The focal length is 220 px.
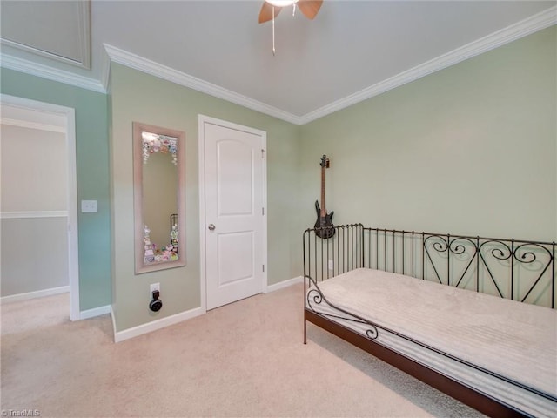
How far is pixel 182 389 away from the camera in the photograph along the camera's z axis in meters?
1.37

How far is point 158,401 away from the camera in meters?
1.29

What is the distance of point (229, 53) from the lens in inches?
72.9

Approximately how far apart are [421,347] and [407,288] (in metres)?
0.65

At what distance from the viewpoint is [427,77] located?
2.03m

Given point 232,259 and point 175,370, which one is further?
point 232,259

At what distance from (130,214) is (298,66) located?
2.03 meters

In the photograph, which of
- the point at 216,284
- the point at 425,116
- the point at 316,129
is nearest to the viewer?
the point at 425,116

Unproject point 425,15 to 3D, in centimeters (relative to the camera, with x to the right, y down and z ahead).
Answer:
(101, -133, 149)

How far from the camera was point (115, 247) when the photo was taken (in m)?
1.84

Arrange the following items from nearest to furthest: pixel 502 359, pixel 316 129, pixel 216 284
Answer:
pixel 502 359 < pixel 216 284 < pixel 316 129

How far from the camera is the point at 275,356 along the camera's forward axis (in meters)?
1.66

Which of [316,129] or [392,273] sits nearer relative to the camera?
[392,273]

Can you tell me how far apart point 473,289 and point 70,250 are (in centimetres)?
376

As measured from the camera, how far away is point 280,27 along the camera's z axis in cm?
159

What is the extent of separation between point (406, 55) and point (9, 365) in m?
3.96

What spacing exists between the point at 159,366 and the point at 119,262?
2.93 ft

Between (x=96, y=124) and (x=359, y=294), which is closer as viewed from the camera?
(x=359, y=294)

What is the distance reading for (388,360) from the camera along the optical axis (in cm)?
129

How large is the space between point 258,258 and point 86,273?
1.85 m

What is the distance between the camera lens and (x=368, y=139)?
2.46m

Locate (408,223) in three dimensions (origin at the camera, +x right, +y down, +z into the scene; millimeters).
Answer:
(1299, 143, 2164)

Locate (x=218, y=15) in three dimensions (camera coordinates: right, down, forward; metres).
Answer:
(-0.41, -1.33, 1.49)
